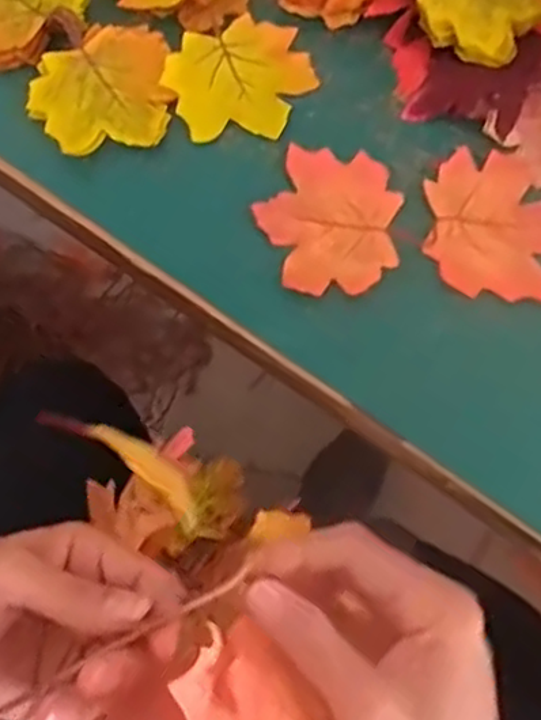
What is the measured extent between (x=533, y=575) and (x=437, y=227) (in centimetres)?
74.0

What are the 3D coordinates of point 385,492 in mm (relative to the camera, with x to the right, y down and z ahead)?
(143, 154, 1082)

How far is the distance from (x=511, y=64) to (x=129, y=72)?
236 millimetres

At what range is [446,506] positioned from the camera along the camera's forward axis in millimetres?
1091

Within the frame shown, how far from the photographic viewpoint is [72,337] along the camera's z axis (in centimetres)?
109.6

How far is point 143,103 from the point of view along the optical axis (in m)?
0.453

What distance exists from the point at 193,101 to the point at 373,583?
0.278m

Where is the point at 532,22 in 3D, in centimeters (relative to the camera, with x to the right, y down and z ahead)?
(16.2, -20.7, 46.3)

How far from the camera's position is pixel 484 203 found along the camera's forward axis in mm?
460

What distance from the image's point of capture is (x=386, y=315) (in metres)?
0.443

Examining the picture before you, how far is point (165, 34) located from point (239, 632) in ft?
1.087

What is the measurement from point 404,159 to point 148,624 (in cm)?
28.2

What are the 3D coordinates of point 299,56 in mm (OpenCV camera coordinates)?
(19, -193, 475)

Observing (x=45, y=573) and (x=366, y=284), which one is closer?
(x=45, y=573)

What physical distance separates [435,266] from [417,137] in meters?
0.085

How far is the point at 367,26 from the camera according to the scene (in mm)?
486

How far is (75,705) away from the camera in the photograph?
0.342m

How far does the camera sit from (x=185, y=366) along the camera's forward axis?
112.6 cm

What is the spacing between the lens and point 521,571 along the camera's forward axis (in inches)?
42.67
